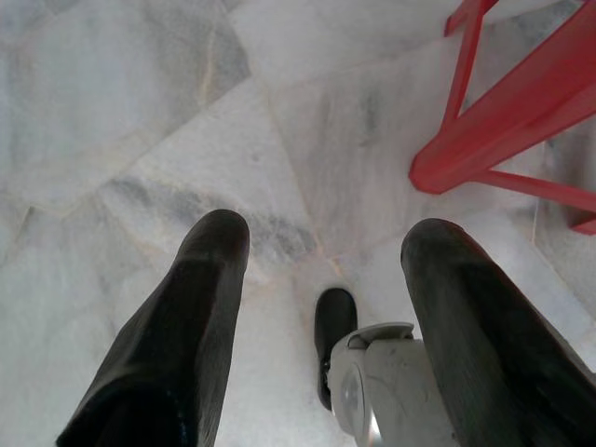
What depth would a depth sensor at the camera report for the spot at pixel column 535, row 274?
[A] 64 cm
[B] 43 cm
A
i need the depth for the spot at pixel column 172, row 89
[A] 673 cm
[B] 148 cm
[C] 70 cm
[D] 316 cm
C
Depth to the spot at pixel column 463, row 167, please.
[A] 51 cm
[B] 73 cm
A
Give me the range from the camera to the spot at pixel column 192, row 78.
[A] 151 cm
[B] 329 cm
[C] 32 cm
[D] 70 cm
D
From where this photo was taken, how far away is the spot at pixel column 92, row 71?
[A] 134 cm
[B] 71 cm
B
Find the depth of the spot at pixel column 199, row 189.
[A] 136 cm
[B] 273 cm
[C] 68 cm
C
Could you check if the spot at pixel column 481, row 146 is closer to the camera than 31 cm?
[A] No
[B] Yes
A
